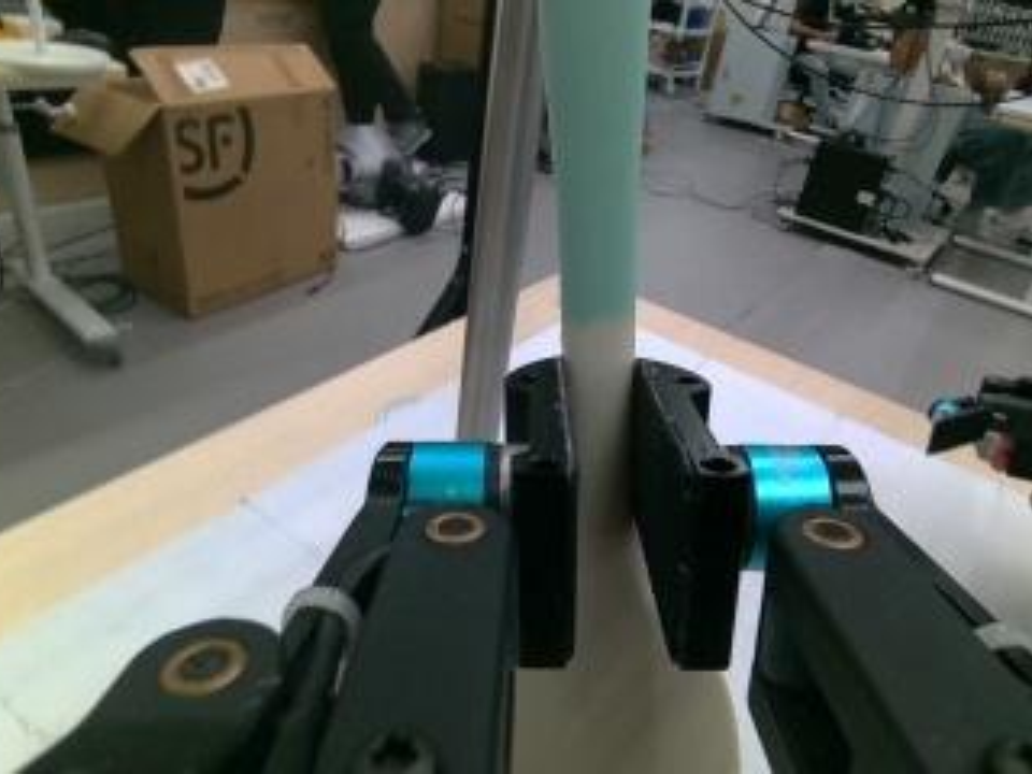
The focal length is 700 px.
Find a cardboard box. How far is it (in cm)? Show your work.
Position in the image: (211, 130)
Endpoints: (193, 50), (201, 314)
Size in pixels = √((201 − 193)² + (314 − 50)²) = 264 px
Actual size ≈ 63.0 cm
Depth = focal length × actual size / size in pixels = 700 × 63.0 / 264 = 167.0 cm
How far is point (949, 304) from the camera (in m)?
2.657
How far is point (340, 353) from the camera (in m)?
1.771
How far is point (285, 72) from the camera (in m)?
1.797
